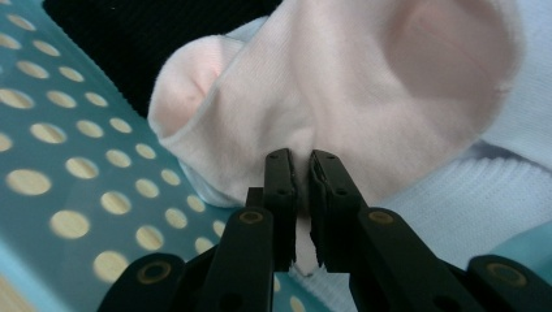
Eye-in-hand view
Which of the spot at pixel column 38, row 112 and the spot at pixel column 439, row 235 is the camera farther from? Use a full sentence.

For the spot at pixel column 38, row 112 versus the spot at pixel column 439, row 235, the deeper object is the spot at pixel column 439, row 235.

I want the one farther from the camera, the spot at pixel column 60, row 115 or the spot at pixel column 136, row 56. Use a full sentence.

Of the spot at pixel column 60, row 115 and the spot at pixel column 136, row 56, the one with the larger depth is the spot at pixel column 136, row 56.

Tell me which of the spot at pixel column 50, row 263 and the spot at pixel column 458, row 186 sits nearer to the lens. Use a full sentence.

In this photo, of the spot at pixel column 50, row 263 and the spot at pixel column 458, row 186, the one closer to the camera is the spot at pixel column 50, row 263.

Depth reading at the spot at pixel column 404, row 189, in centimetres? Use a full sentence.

The spot at pixel column 404, row 189 lies at roughly 9.0 centimetres from the camera.

